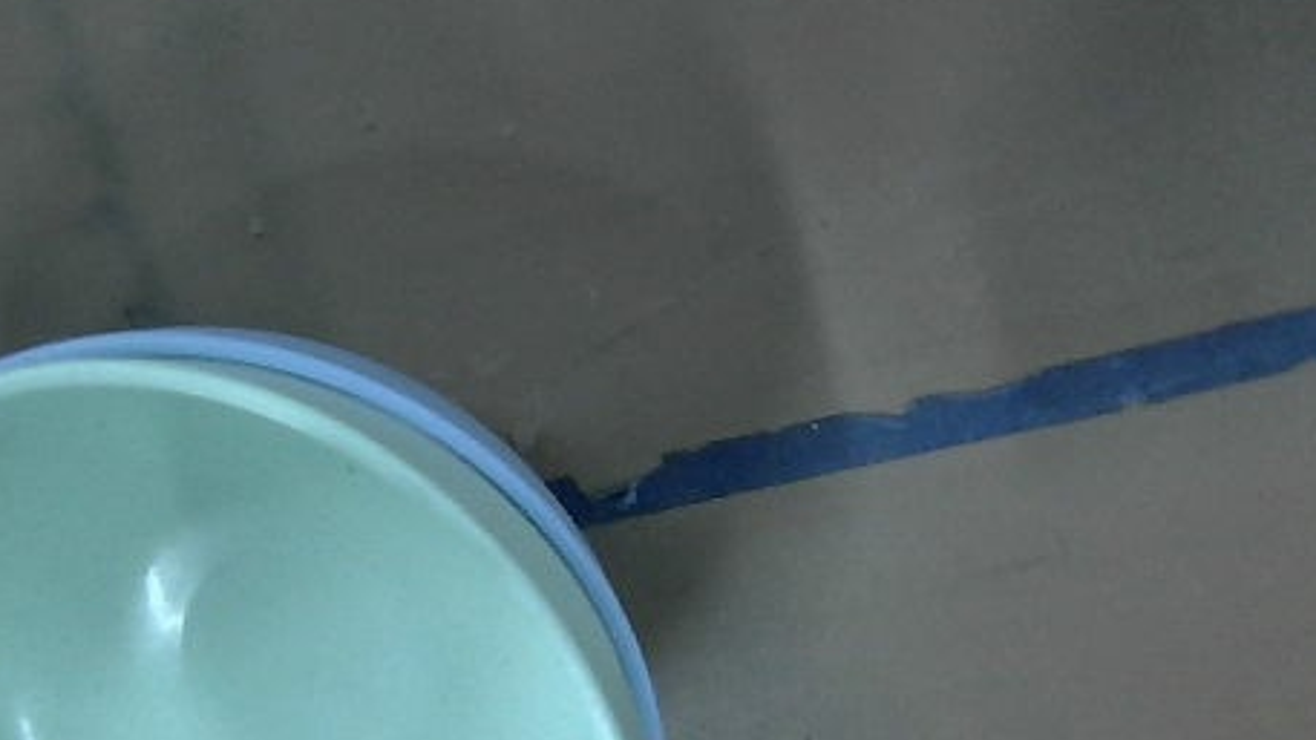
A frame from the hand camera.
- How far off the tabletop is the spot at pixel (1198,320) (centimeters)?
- about 0.0 centimetres
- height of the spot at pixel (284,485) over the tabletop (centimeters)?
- about 1.6 centimetres
